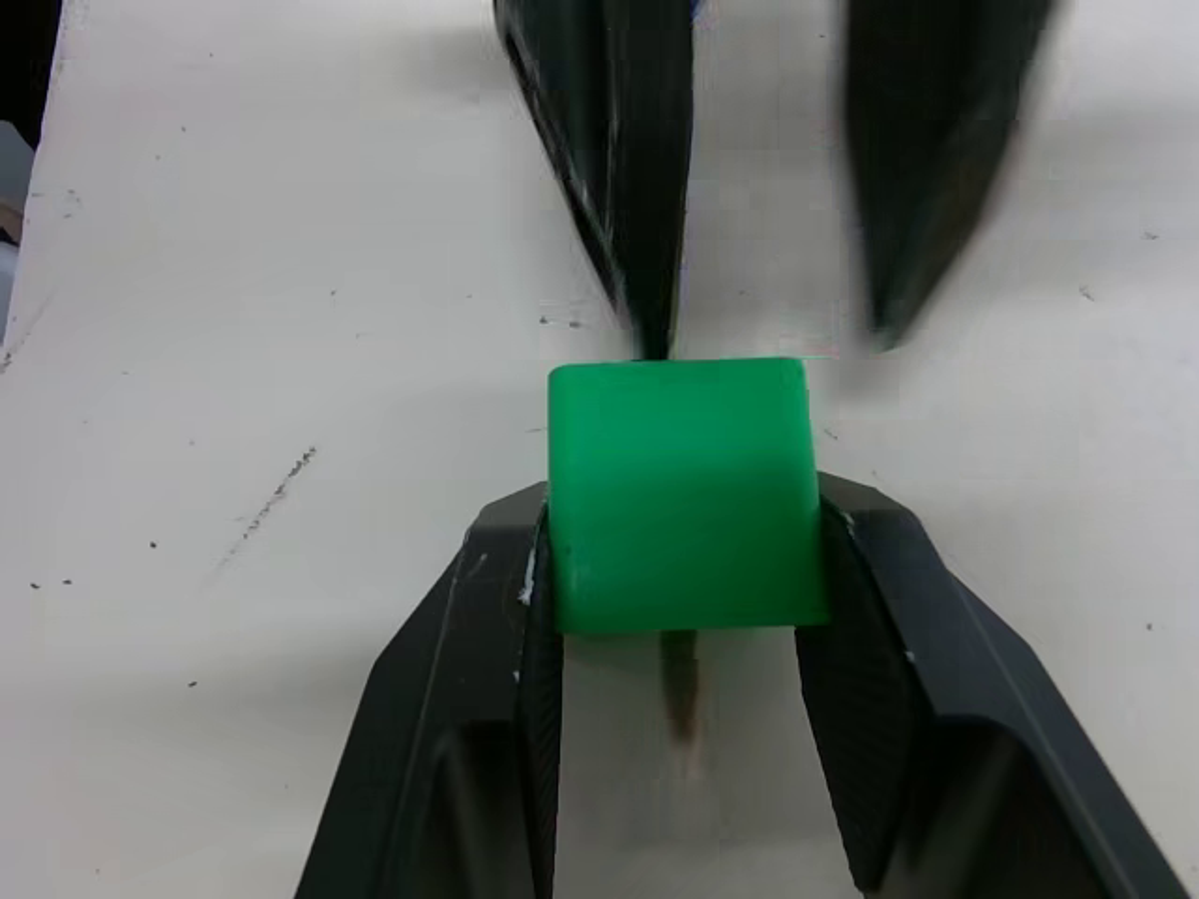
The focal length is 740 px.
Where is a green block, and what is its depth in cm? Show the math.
Pixel: (684, 495)
Endpoints: (550, 500), (818, 489)
Span in the image = sqrt((818 - 550)^2 + (500 - 489)^2) = 268 px
True span: about 2.9 cm
Distance from the camera = focal length * true span / span in the image = 740 * 2.9 / 268 = 8.0 cm
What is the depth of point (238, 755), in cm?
9.4
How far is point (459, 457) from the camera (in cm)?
10.9
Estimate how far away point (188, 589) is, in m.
0.103
